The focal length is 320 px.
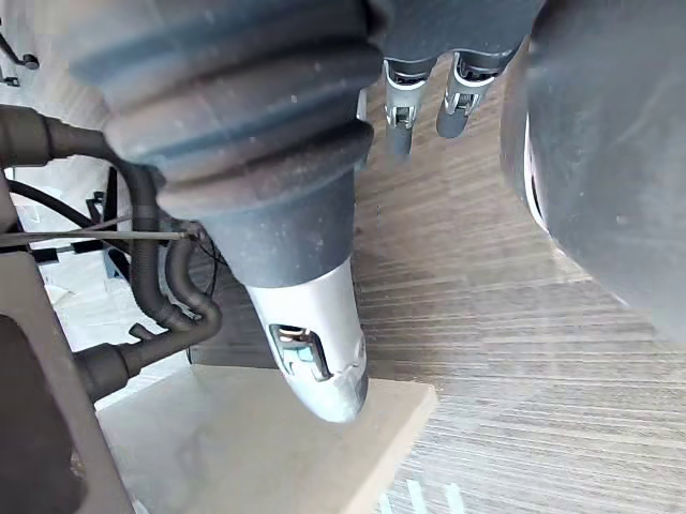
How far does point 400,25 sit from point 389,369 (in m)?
0.696

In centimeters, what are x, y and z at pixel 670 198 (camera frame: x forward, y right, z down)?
(9.7, 10.2, -2.2)

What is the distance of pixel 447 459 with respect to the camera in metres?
0.678

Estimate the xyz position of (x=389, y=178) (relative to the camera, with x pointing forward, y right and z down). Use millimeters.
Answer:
(614, 104, -173)

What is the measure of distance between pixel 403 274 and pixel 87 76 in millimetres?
622

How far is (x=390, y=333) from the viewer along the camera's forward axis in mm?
684

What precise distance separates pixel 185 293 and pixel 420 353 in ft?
1.705

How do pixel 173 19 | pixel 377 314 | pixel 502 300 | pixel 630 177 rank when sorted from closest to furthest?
pixel 173 19 → pixel 630 177 → pixel 502 300 → pixel 377 314

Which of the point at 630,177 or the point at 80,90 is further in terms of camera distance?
the point at 80,90

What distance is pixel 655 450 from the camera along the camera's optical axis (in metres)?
0.484

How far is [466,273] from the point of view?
576 mm

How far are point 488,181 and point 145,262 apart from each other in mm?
654

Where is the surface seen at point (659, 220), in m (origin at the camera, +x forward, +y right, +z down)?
(0.103, 0.104, -0.016)

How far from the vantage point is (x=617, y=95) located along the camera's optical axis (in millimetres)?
107

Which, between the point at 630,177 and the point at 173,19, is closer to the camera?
the point at 173,19

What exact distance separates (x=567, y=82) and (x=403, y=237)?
1.622 ft

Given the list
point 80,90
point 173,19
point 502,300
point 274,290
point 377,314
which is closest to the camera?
point 173,19

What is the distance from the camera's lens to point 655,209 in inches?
4.09

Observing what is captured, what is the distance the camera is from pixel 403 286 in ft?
2.120

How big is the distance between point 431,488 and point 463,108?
2.609 feet

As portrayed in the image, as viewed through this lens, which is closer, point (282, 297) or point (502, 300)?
point (282, 297)

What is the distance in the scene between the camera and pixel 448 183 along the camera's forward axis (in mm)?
561

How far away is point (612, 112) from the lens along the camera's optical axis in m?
0.112
